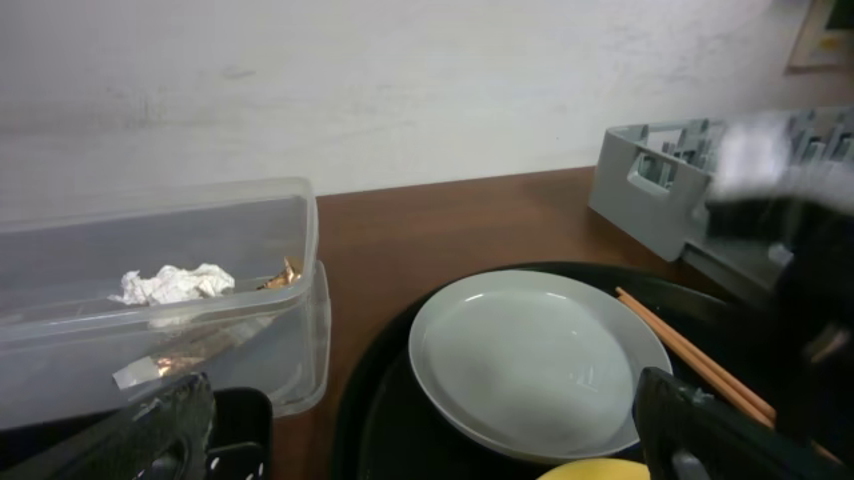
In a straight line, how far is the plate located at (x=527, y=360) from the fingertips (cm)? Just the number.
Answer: 25.6
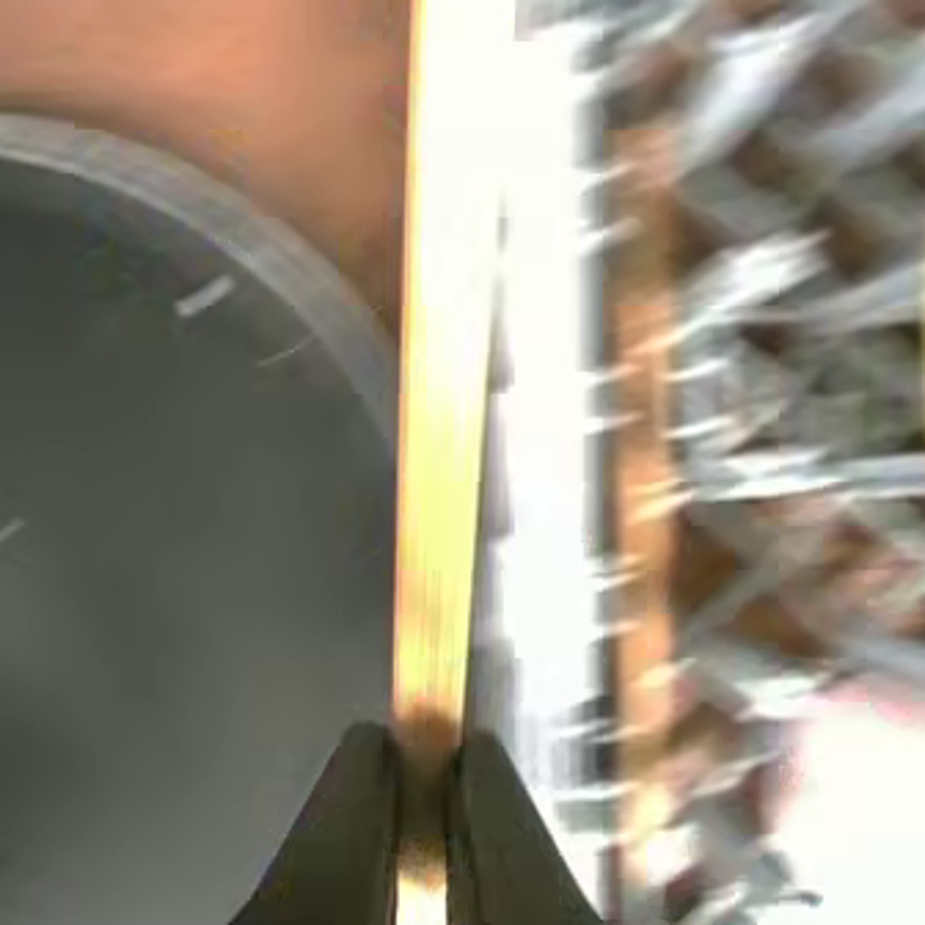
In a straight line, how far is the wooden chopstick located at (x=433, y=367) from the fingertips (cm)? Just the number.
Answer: 4.5
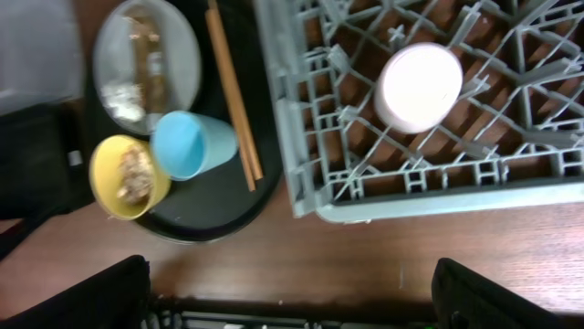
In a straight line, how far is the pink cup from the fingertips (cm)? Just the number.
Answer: 18.5
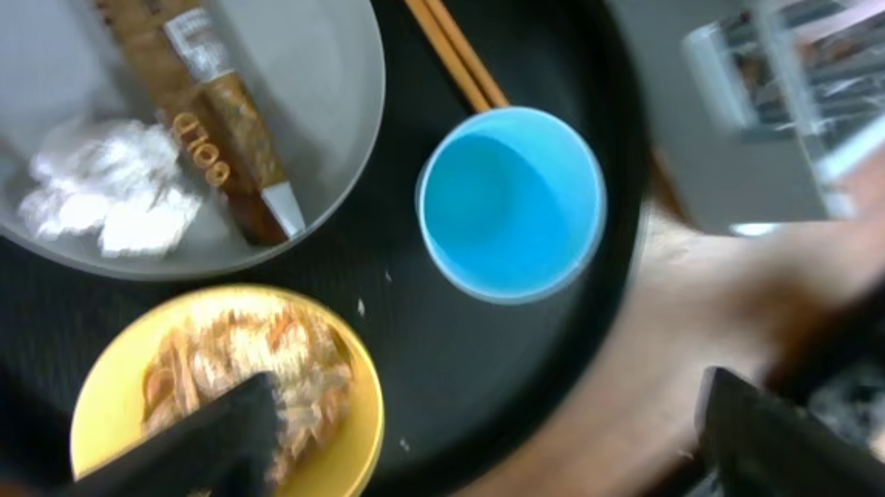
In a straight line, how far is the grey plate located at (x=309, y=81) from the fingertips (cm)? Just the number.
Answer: 20.8
